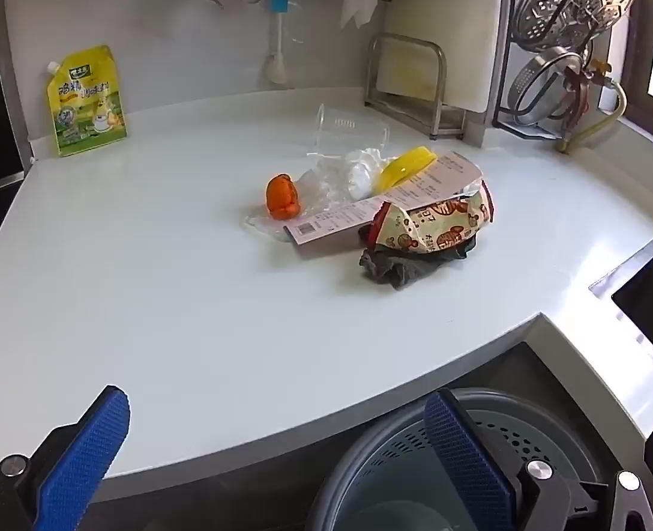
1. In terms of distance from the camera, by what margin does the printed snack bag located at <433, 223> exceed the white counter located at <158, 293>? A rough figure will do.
4 centimeters
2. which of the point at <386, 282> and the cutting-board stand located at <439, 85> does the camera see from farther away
The cutting-board stand located at <439, 85>
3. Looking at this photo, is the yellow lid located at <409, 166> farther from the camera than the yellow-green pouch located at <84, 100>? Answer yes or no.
No
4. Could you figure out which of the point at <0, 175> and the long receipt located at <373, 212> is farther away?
The point at <0, 175>
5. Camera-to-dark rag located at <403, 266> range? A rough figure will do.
28 centimeters
